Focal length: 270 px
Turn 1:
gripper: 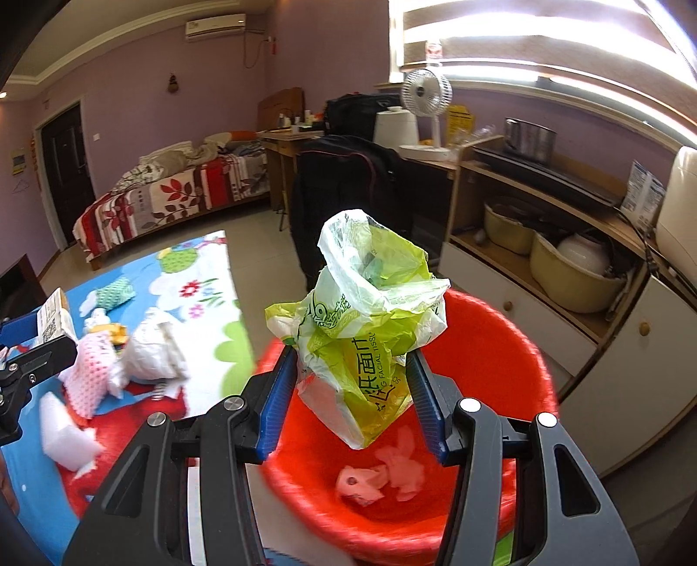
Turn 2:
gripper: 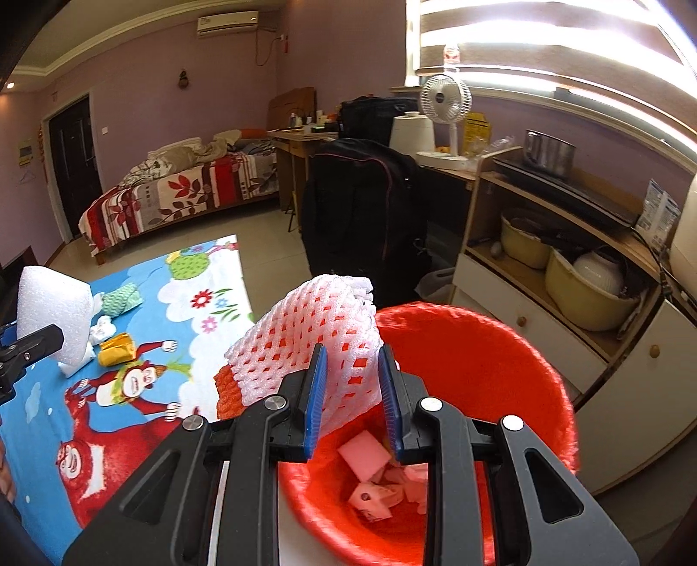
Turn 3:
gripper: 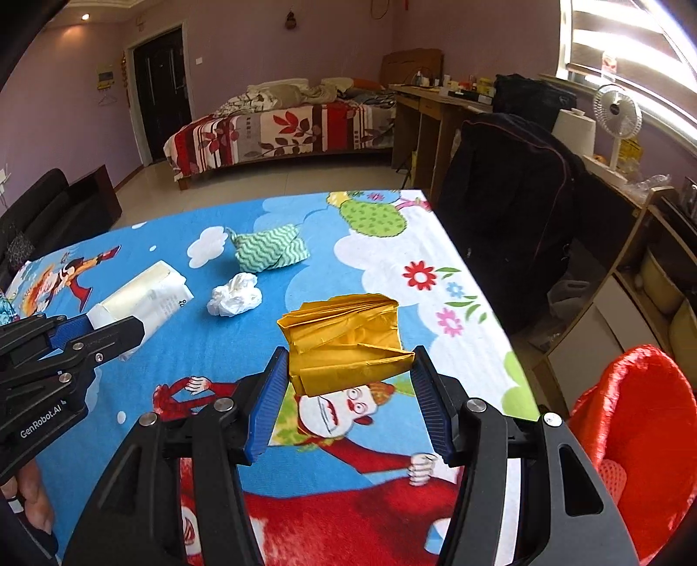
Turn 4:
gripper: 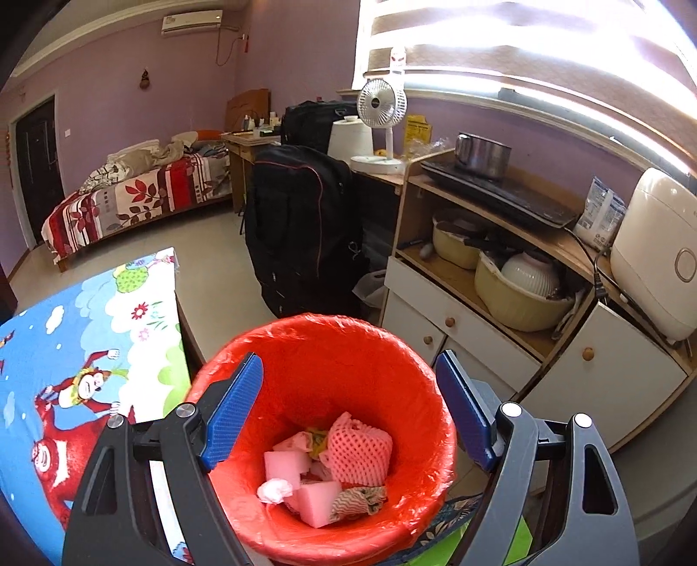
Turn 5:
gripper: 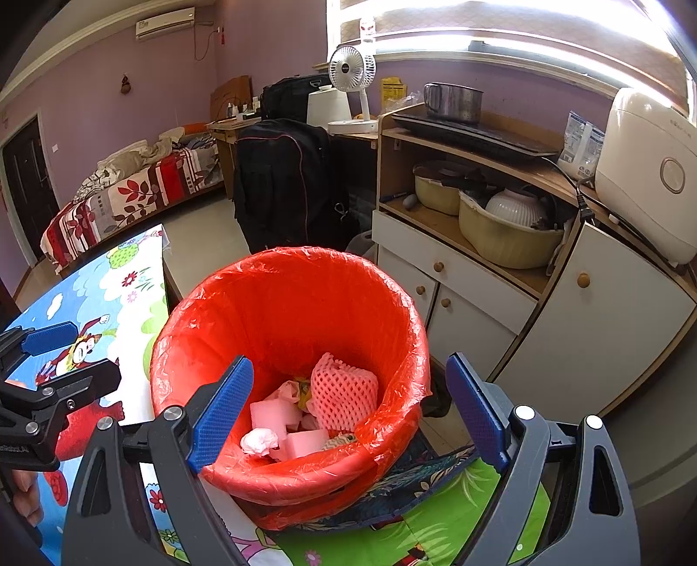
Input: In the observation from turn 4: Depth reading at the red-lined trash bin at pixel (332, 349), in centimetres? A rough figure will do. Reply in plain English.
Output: That's 32cm.
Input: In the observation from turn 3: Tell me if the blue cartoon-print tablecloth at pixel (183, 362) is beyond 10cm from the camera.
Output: Yes
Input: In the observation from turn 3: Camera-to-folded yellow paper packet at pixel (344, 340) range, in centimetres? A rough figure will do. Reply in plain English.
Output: Close to 11cm.
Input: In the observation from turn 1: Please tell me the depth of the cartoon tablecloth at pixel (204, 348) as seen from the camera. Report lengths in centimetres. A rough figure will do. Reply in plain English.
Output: Depth: 27cm.
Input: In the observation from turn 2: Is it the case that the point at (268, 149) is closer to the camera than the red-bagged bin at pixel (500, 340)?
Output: No
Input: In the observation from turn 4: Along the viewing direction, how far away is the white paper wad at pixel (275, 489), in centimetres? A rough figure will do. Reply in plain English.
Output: 27cm from the camera.
